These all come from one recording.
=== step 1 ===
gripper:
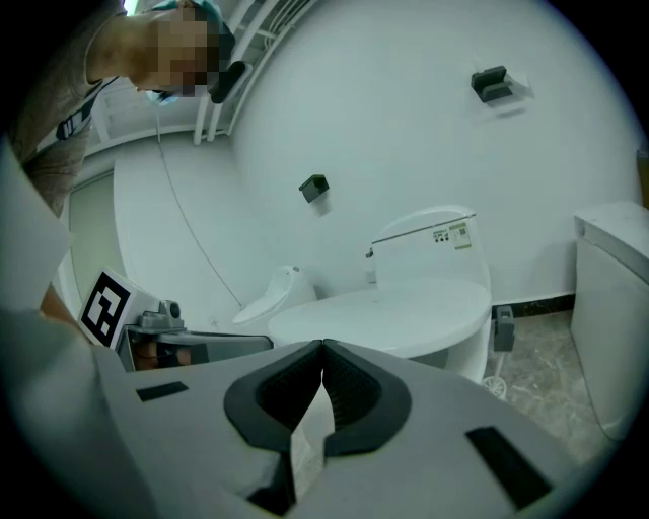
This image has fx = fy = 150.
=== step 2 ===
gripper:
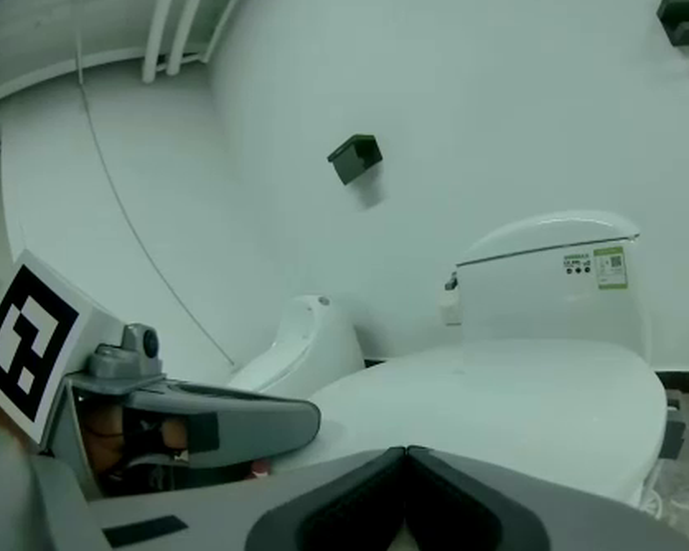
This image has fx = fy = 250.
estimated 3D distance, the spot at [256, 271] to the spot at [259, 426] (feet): 6
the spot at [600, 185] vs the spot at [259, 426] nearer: spot at [259, 426]
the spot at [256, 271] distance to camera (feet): 6
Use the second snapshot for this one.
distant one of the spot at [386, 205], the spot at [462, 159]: spot at [386, 205]
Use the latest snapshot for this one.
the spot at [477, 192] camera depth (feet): 2
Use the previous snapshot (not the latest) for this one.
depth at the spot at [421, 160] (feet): 2
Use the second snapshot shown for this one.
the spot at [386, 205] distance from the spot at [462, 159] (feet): 1
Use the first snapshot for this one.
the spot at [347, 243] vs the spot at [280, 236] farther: spot at [280, 236]
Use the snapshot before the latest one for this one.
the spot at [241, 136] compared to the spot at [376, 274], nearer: spot at [376, 274]
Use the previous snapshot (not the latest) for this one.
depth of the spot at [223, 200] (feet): 5
